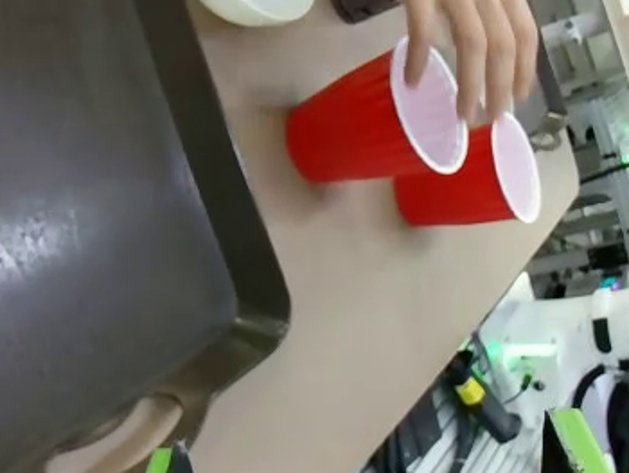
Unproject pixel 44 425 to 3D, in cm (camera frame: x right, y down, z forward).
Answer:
(-12.8, 9.1, 28.4)

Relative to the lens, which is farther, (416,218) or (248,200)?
(416,218)

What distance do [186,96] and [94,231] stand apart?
10.3cm

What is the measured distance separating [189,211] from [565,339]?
764mm

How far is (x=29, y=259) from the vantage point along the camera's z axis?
293 millimetres

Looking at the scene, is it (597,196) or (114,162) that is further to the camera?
(597,196)

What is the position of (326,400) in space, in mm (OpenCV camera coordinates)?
(8, 116, 451)

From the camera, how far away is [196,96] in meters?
0.377

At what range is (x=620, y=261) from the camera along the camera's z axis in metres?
2.568

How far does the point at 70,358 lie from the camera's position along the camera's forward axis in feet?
0.993

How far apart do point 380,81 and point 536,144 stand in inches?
21.41

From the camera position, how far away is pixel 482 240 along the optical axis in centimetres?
70.7

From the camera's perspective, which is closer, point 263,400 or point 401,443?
point 263,400

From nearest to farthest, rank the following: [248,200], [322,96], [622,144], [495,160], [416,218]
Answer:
[248,200] → [322,96] → [495,160] → [416,218] → [622,144]

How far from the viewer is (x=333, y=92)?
1.418ft

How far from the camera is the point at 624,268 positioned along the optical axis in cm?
256.8

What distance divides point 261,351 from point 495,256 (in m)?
0.423

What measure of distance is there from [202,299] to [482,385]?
59.9cm

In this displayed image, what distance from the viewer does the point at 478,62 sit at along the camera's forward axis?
1.170 feet

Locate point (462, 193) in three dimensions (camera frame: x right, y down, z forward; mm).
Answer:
(122, -35, 528)

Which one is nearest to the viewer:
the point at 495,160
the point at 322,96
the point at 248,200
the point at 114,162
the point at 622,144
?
the point at 114,162

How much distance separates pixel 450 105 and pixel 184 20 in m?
0.195

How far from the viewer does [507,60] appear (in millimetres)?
360
